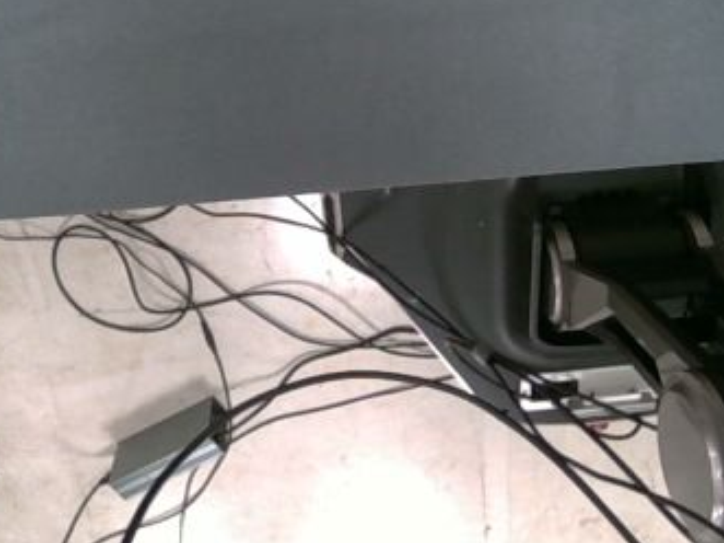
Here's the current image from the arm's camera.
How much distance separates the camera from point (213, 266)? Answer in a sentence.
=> The camera depth at point (213, 266) is 132.4 centimetres.
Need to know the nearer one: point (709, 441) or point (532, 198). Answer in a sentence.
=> Of point (709, 441) and point (532, 198), the one in front from the camera's view is point (709, 441).
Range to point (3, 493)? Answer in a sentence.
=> Point (3, 493) is at a depth of 154.5 centimetres.
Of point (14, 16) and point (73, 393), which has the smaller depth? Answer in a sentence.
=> Between point (14, 16) and point (73, 393), the one that comes first in depth is point (14, 16).
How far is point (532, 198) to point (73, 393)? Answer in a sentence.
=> The direct distance between point (532, 198) and point (73, 393) works out to 88.1 centimetres.
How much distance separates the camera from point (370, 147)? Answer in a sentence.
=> Along the camera's viewing axis, point (370, 147) is 27.2 centimetres out.
